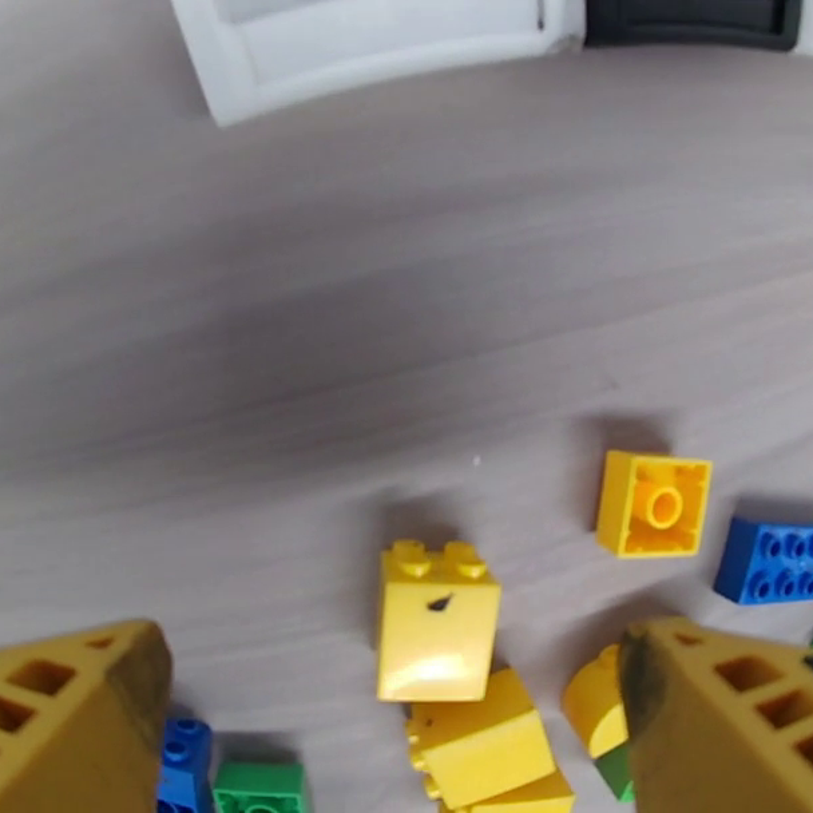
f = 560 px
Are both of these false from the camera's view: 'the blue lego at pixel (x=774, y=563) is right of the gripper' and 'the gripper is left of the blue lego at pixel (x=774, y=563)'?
no
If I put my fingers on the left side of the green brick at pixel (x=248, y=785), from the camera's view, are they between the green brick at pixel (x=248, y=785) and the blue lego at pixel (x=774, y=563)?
no
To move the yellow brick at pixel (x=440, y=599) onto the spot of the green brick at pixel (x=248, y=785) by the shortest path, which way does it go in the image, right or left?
left
